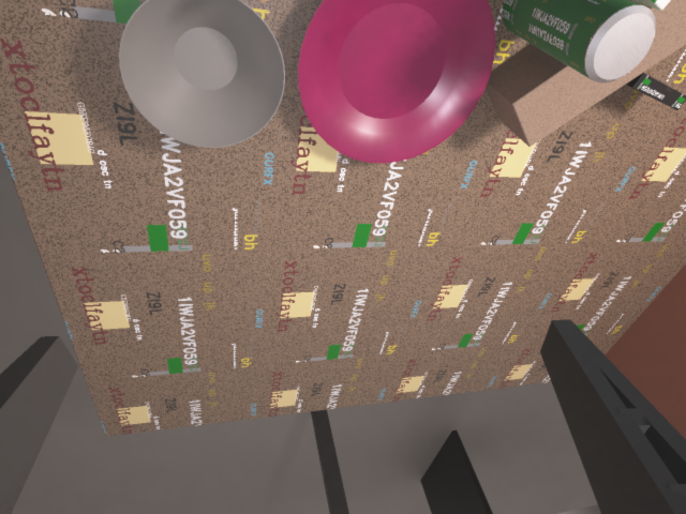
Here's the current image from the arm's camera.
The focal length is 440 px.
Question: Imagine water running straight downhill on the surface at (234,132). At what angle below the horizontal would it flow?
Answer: 49 deg

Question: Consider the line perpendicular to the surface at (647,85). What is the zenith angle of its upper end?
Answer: 0 deg

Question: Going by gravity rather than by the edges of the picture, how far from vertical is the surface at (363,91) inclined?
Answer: 90 deg

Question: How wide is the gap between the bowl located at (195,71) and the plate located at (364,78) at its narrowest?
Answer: 2 cm

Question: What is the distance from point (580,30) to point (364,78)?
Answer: 18 cm

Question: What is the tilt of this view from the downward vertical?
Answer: 44 deg

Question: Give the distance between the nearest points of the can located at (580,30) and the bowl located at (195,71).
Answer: 21 cm

